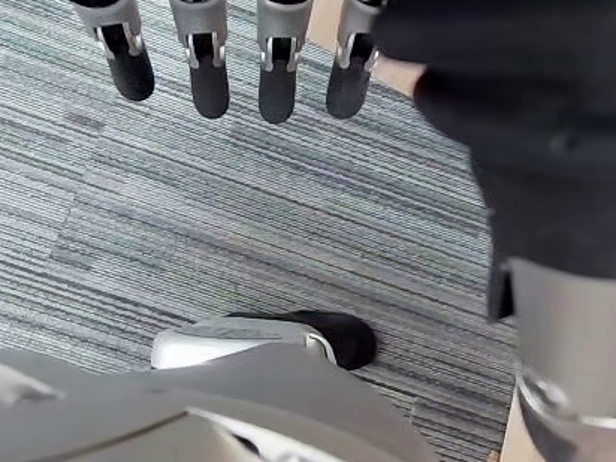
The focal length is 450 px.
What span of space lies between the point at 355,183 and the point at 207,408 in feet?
1.73

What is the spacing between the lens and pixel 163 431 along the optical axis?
0.08m

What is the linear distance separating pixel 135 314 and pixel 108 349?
0.05 meters

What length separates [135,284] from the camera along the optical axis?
53.0 centimetres

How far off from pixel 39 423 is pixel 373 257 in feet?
1.77

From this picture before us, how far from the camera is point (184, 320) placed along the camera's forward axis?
1.764ft

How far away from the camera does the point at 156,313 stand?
532 millimetres

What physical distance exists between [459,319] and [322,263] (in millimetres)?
189

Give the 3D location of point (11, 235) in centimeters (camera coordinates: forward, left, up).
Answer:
(50.4, 35.1, -0.6)

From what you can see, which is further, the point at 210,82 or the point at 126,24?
the point at 210,82

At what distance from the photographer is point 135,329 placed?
525mm

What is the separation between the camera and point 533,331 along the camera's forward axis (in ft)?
0.24

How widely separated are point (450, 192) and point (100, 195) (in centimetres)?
45.3

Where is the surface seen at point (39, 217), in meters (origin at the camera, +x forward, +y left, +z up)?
(0.513, 0.322, 0.016)

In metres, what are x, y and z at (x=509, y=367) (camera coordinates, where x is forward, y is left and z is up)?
(0.615, -0.250, -0.169)

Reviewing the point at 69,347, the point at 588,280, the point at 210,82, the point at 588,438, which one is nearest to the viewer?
the point at 588,280

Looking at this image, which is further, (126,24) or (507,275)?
(126,24)

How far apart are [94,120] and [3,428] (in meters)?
0.55

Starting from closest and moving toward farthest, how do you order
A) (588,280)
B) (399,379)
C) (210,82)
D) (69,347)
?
(588,280) < (210,82) < (69,347) < (399,379)

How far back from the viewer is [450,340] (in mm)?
603

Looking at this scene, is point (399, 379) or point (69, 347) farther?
point (399, 379)

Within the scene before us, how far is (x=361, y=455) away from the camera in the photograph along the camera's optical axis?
0.09 metres

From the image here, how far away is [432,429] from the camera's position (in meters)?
0.59
